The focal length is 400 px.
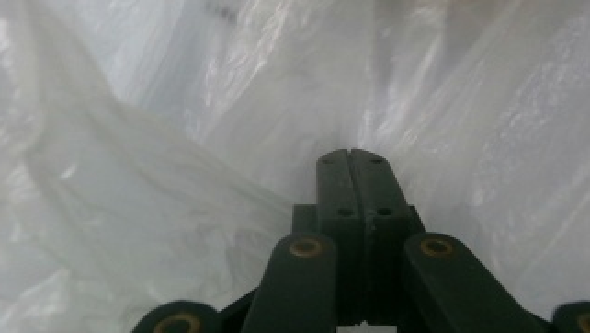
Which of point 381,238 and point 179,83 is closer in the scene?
point 381,238

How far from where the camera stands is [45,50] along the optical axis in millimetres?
147

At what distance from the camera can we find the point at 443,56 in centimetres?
11.0

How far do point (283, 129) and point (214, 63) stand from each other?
0.103 ft

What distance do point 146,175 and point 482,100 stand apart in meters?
0.109

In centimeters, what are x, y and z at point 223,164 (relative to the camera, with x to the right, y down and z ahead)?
(-2.4, -0.1, 13.5)

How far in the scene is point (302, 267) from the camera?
0.067 meters

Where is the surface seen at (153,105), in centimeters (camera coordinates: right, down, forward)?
(-4.8, -2.1, 13.8)

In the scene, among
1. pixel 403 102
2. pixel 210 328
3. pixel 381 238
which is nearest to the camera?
pixel 210 328

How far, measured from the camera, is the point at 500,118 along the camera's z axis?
0.107 m

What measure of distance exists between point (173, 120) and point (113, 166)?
27 millimetres

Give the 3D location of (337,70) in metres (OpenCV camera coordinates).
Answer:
(0.013, -0.029, 0.119)

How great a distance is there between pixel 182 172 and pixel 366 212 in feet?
0.254

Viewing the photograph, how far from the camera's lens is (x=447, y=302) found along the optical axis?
6.0 centimetres

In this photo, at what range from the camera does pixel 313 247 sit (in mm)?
72

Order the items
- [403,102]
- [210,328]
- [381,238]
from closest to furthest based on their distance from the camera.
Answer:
[210,328] < [381,238] < [403,102]

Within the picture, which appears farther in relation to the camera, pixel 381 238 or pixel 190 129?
pixel 190 129

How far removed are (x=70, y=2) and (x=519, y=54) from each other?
6.19 inches

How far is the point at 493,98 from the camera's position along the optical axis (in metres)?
0.107

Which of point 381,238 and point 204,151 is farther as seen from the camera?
point 204,151

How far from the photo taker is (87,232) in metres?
0.138

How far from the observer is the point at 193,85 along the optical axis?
13.2 centimetres

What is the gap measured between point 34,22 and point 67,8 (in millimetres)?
13
